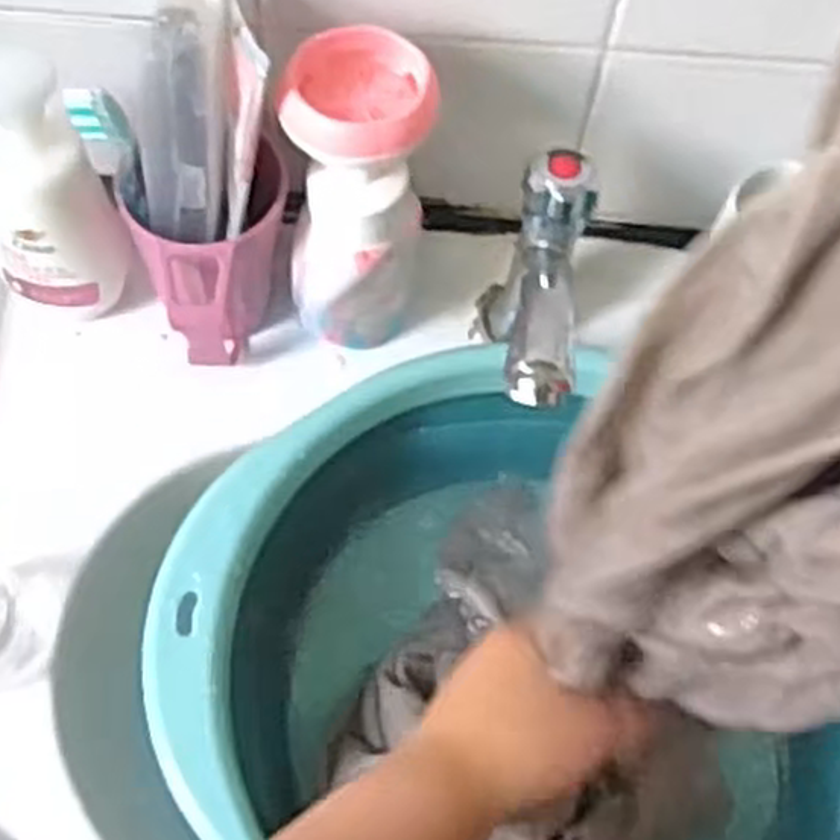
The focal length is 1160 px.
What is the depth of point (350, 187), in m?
0.503
